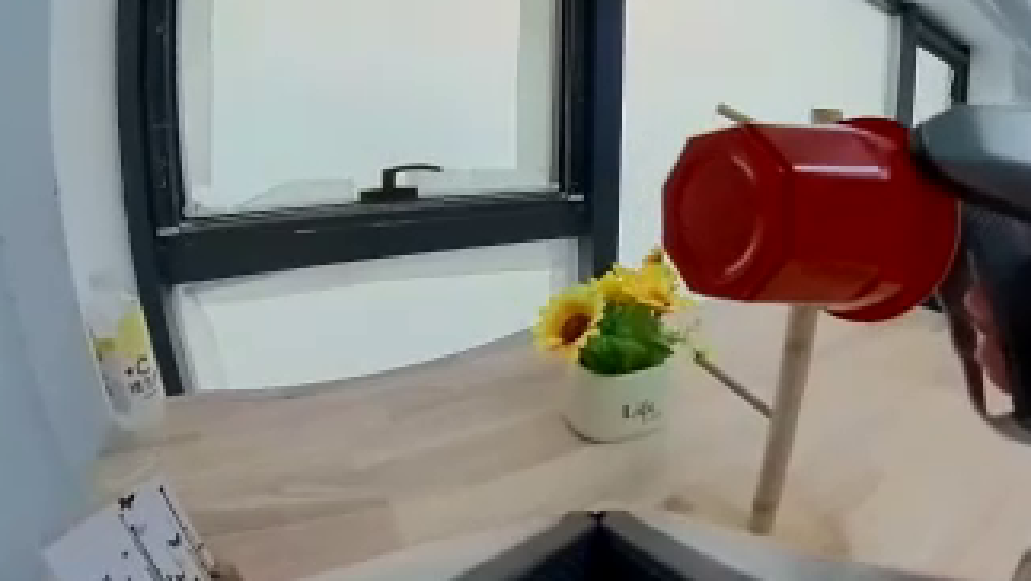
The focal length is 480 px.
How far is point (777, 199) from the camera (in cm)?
11.3
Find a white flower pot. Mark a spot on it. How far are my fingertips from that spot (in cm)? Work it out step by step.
Where the fingertips would meet: pixel (613, 483), depth ≈ 11.0 cm
White flower pot: pixel (604, 407), depth ≈ 48.8 cm
Ahead = object depth - fingertip depth = 48.8 - 11.0 = 37.8 cm
Right of the fingertips ≈ 1.7 cm
Down from the fingertips ≈ 9.7 cm
Straight-line distance = √(ahead² + right² + down²) = √(37.8² + 1.7² + 9.7²) = 39.1 cm
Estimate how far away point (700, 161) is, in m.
0.127
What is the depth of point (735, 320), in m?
0.849
